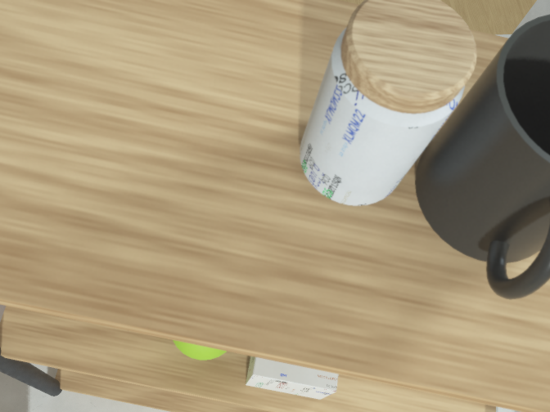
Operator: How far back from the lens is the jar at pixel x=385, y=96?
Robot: about 256 mm
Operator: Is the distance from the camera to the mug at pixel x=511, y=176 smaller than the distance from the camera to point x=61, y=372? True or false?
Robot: true
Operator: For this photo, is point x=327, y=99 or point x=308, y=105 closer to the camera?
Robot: point x=327, y=99
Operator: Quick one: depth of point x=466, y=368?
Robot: about 328 mm
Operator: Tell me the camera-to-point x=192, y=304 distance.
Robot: about 323 mm
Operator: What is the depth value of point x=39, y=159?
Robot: about 343 mm
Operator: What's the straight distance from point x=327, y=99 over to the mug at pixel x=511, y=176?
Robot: about 89 mm
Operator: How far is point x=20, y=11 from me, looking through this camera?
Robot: about 379 mm
